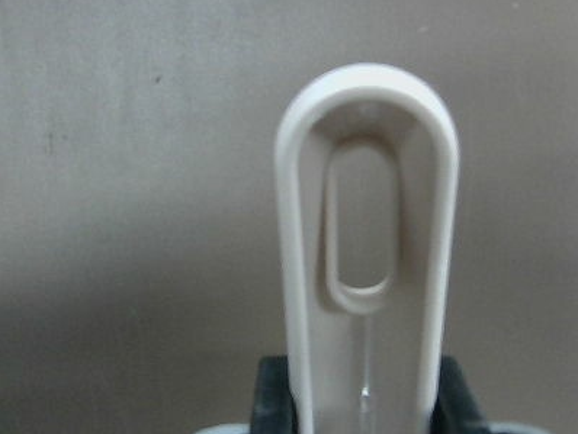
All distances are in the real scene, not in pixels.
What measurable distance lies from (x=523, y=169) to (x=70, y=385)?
16.9 cm

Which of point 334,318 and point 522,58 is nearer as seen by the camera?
point 334,318

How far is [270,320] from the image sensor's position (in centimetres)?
22.5

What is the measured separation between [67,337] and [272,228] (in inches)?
3.26

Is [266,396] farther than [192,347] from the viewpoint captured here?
No

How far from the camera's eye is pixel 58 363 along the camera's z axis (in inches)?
9.45

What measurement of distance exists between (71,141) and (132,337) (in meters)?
0.069

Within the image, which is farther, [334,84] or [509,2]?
[509,2]

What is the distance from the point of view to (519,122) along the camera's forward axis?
0.670 feet

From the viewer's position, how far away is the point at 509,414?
0.215 meters

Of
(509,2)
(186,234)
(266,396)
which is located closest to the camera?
(266,396)

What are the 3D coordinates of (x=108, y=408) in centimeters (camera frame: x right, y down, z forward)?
(-6.3, 6.7, 23.9)

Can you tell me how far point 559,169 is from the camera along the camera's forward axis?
0.669ft

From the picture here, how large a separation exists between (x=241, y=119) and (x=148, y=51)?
0.037 m

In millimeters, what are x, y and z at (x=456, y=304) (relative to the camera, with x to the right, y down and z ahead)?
(53, 28, 214)

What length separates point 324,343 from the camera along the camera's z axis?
0.147m

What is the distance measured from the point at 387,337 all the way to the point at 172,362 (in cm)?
10.7

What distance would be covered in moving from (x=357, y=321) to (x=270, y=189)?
81 mm

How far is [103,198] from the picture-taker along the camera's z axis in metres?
0.230

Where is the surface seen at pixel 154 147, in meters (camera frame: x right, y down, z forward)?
(-0.044, -0.023, 0.225)

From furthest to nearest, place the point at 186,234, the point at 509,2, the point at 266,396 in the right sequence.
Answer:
the point at 186,234, the point at 509,2, the point at 266,396

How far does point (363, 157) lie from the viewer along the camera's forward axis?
0.693 ft

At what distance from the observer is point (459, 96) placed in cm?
20.6
